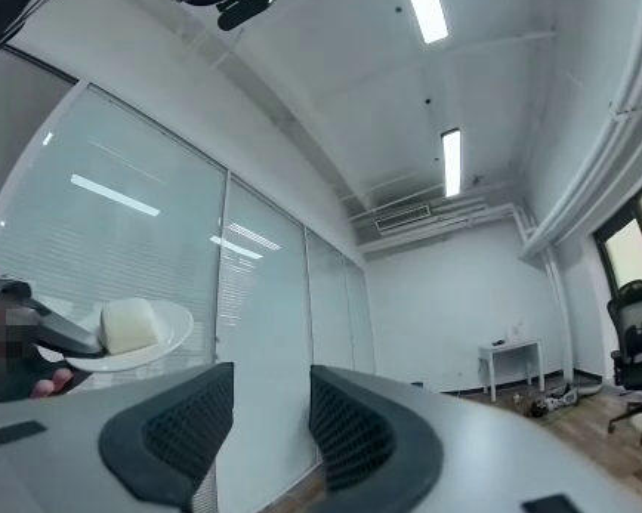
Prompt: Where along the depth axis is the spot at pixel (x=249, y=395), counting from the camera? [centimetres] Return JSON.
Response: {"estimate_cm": 114.9}

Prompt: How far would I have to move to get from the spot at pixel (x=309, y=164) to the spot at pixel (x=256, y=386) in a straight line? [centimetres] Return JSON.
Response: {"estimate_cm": 271.9}

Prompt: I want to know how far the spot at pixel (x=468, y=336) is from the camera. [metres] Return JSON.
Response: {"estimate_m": 3.180}

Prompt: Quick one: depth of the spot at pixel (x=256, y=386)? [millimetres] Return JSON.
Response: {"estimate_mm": 1219}

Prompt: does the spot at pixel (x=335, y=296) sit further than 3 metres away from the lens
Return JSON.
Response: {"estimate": false}

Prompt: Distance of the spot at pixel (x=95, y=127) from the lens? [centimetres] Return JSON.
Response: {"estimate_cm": 64.8}

